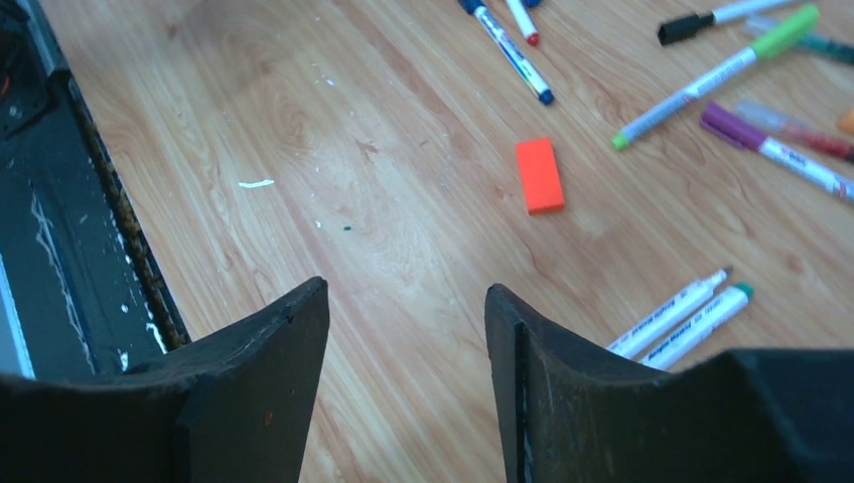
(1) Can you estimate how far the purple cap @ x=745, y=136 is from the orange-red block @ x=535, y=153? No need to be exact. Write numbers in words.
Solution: Thirteen centimetres.
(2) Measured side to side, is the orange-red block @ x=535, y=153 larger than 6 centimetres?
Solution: No.
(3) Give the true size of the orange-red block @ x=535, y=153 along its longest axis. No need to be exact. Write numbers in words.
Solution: Five centimetres.
